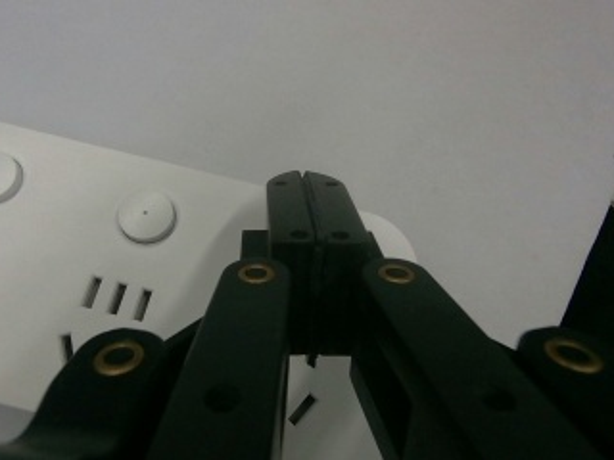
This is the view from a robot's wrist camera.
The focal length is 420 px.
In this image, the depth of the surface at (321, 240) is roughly 0.085 meters.
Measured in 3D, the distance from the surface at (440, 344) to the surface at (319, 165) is 0.102 meters.
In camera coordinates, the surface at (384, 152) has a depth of 0.160 meters.
